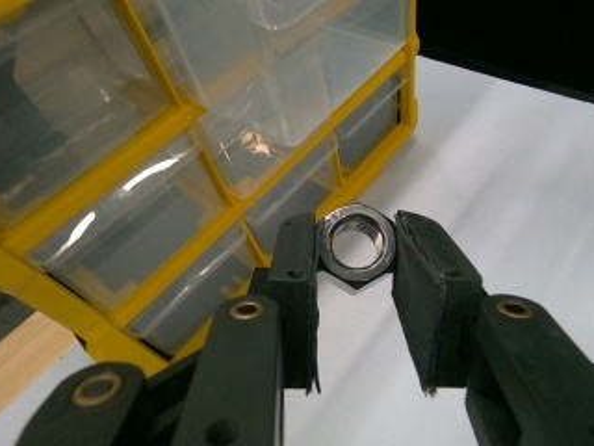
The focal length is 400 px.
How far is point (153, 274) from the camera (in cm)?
29.1
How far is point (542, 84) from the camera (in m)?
1.23
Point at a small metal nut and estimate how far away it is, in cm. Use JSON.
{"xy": [353, 218], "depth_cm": 9.6}
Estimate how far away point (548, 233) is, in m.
0.39
